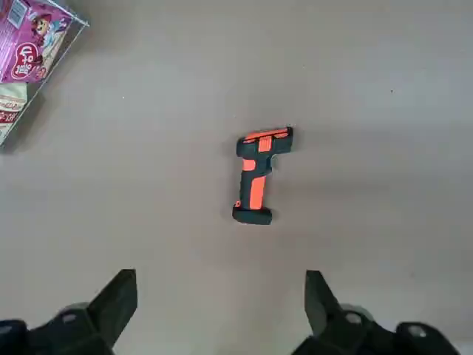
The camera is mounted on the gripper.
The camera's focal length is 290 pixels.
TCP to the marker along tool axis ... no marker in view
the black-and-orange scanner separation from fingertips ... 383 mm
